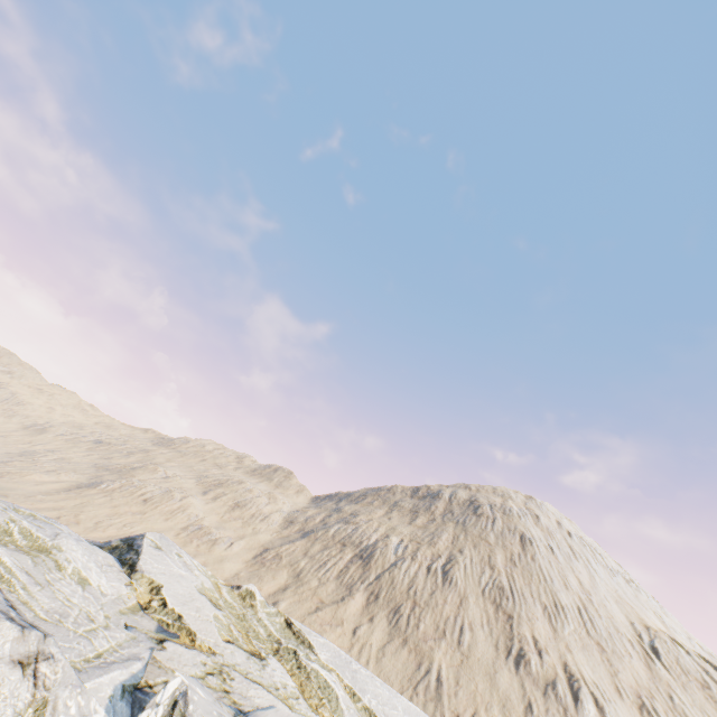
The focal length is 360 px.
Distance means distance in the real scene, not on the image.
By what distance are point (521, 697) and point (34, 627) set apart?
51.7 m

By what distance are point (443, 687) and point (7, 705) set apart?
154 ft

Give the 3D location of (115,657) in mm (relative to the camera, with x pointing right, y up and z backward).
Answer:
(-6956, -8562, -10281)

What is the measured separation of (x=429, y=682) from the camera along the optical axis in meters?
39.1

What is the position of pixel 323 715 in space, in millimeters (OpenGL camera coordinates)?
(-1365, -13802, -13867)

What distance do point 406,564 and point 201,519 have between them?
3964 centimetres

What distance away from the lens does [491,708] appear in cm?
3747

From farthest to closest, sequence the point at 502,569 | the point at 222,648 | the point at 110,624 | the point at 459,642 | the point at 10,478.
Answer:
the point at 10,478 → the point at 502,569 → the point at 459,642 → the point at 222,648 → the point at 110,624

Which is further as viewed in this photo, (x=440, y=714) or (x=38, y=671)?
(x=440, y=714)

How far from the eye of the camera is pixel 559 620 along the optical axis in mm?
52438

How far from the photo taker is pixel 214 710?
27.4ft

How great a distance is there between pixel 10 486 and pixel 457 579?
252 ft

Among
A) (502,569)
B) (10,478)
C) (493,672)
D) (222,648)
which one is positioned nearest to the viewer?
(222,648)

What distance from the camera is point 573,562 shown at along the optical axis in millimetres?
69062

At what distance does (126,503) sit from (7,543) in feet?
212

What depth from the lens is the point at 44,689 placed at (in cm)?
614

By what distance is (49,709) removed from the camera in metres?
5.97

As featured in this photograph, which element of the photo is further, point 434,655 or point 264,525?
point 264,525

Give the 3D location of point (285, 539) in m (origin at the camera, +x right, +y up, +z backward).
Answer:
(-14.39, -35.49, -70.31)

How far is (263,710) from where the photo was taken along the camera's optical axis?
33.9 feet

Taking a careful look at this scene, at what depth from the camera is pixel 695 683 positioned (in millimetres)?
47906

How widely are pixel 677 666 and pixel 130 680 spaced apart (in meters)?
73.5
